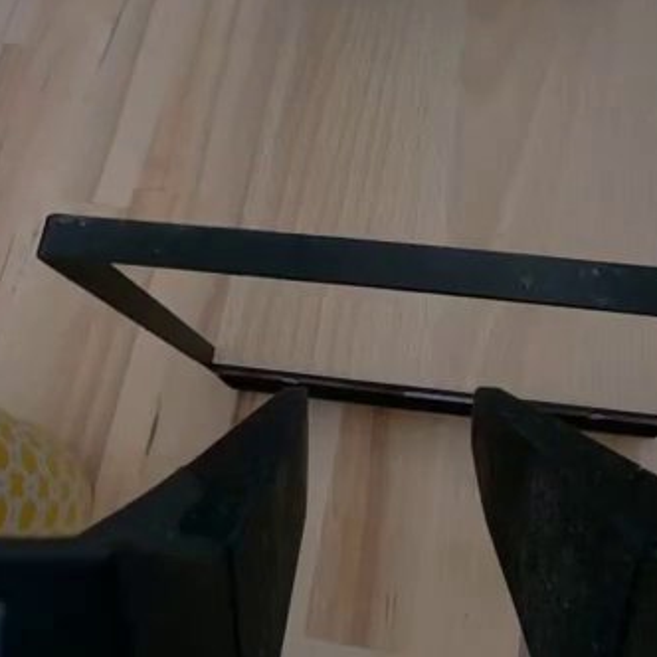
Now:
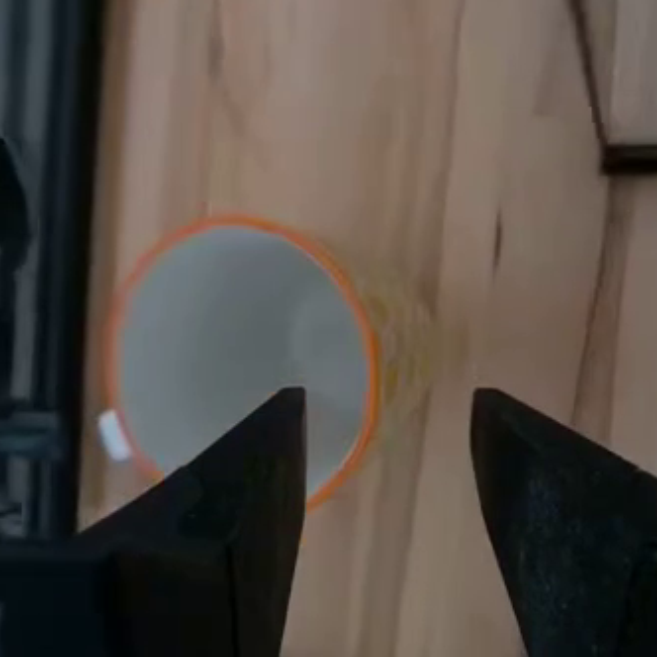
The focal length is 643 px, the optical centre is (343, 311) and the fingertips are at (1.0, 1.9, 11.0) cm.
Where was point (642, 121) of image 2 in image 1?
[235, 354]
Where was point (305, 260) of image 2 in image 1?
out of view
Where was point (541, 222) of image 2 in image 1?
[186, 420]
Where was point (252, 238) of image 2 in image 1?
out of view
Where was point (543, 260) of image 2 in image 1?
[182, 448]
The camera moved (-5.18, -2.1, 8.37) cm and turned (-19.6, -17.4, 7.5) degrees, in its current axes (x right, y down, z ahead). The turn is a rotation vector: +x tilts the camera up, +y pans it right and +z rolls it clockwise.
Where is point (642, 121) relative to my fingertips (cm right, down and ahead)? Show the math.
Same point in image 1: (235, 354)
Lens distortion: small
Without the rotation = (235, 354) rotated by (19.6, 17.4, -7.5) degrees = (425, 130)
Shift in x = 425 - 642 = -217 px
Pixels from centre = 425 - 343 = 82 px
Depth = (focal length × move right - pixels from centre × move ahead) / shift = (643 × (-5.18) - 82 × 8.37) / (-217) = (-3330.74 - 686.34) / (-217) = -4017.08 / (-217) = 18.5 cm
Right of the camera = (x - centre x) × depth / focal length = (642 - 343) × 18.5 / 643 = 8.6 cm
Down from the camera = (y - centre y) × depth / focal length = (121 - 311) × 18.5 / 643 = -5.5 cm
From the fingertips = (right, down, depth) - fingertips = (8.6, -5.5, 18.5) - (1.0, 1.9, 11.0) = (7.6, -7.4, 7.5) cm
Would closing now pinch that exact spot? no
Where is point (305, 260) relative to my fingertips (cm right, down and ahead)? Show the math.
Same point in image 1: out of view, so can't triangulate
Depth ≈ 18.2 cm
Right of the camera = (x - centre x) × depth / focal length = (305 - 343) × 18.2 / 643 = -1.1 cm
Down from the camera = (y - centre y) × depth / focal length = (260 - 311) × 18.2 / 643 = -1.4 cm
From the fingertips = (right, down, depth) - fingertips = (-1.1, -1.4, 18.2) - (1.0, 1.9, 11.0) = (-2.1, -3.3, 7.2) cm
Would closing now pinch that exact spot? no
